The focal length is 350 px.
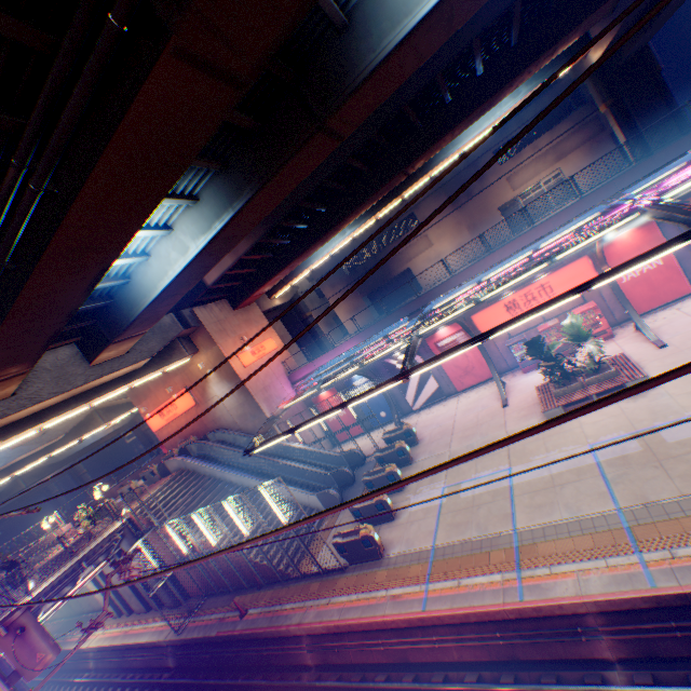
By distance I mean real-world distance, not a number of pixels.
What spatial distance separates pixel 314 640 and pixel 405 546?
4.76 meters

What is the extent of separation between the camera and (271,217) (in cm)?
1997

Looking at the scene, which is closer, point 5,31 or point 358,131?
point 5,31

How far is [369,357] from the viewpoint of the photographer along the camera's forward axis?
13516 millimetres

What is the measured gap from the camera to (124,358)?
1931 centimetres

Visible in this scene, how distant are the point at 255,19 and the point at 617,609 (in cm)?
1437

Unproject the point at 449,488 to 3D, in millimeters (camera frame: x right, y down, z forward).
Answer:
(4568, 6272, 15148)

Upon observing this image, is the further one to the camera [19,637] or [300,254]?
[300,254]

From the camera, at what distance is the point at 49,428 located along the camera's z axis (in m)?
25.8

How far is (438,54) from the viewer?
14.7 meters

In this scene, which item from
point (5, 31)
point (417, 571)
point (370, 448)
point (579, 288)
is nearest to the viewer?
point (5, 31)

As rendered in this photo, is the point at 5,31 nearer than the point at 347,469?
Yes

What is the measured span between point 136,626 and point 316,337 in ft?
85.9

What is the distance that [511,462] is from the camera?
46.9 feet

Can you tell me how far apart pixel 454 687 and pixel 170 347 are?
73.9 feet

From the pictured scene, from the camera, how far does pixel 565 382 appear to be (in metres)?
15.6

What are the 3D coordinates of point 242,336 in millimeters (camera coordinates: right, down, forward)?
(-8002, -712, 26812)

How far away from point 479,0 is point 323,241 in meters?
15.7

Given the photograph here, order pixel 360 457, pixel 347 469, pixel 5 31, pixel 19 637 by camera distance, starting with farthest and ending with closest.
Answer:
pixel 360 457
pixel 347 469
pixel 19 637
pixel 5 31

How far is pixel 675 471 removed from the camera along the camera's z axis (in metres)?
9.86

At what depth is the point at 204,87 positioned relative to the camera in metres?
6.45

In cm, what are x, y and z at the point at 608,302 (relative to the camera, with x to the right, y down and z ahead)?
(1439, -233, 1891)

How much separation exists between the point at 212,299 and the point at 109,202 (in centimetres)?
1993
